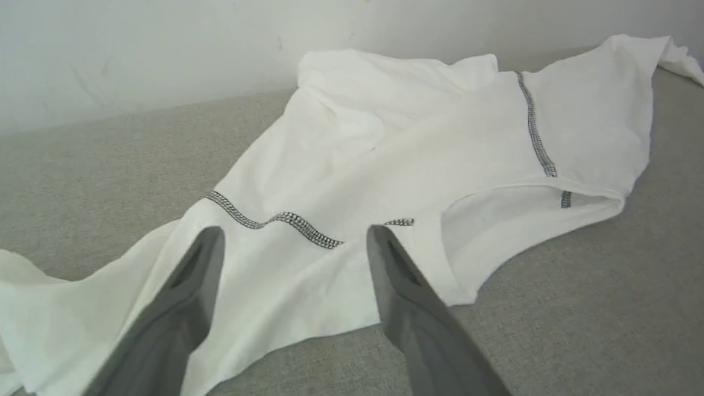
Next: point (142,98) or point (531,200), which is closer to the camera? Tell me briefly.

Going with point (531,200).

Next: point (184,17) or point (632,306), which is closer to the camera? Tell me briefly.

Going with point (632,306).

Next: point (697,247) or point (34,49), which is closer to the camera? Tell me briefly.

Going with point (697,247).

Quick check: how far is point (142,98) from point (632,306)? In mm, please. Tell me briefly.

Around 552mm, point to point.

